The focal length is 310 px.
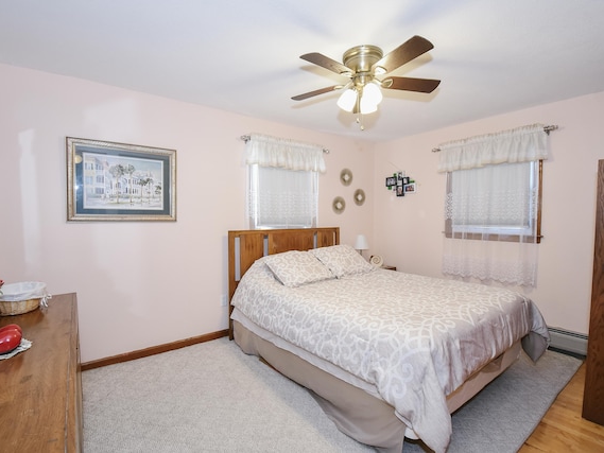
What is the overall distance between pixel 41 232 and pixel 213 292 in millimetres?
1505

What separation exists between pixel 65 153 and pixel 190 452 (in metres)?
2.32

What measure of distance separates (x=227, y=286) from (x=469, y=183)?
116 inches

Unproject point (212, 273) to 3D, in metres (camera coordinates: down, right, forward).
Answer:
(0.48, -0.92, 3.16)

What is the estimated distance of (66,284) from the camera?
2443 millimetres

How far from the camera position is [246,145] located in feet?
10.9

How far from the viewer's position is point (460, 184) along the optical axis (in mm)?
3559

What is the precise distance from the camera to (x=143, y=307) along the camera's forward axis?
279cm

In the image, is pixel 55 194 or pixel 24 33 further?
pixel 55 194

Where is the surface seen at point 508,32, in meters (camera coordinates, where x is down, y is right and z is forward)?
(-1.13, 1.21, 1.78)

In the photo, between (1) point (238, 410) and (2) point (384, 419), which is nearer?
(2) point (384, 419)

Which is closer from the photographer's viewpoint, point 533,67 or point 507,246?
point 533,67

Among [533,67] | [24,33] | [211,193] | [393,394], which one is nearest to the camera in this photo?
[393,394]

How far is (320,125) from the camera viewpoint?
366 centimetres

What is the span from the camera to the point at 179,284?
2.97 m

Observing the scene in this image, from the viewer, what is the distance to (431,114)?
322 cm

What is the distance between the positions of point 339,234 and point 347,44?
8.23 feet

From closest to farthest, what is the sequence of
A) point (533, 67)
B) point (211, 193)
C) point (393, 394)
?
point (393, 394), point (533, 67), point (211, 193)

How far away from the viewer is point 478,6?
1.56m

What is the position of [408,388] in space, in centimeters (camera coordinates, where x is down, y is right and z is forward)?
(81, 53, 153)

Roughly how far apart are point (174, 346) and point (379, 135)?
3467 millimetres

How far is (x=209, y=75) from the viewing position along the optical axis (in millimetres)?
2378

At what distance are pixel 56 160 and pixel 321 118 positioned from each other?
244 cm
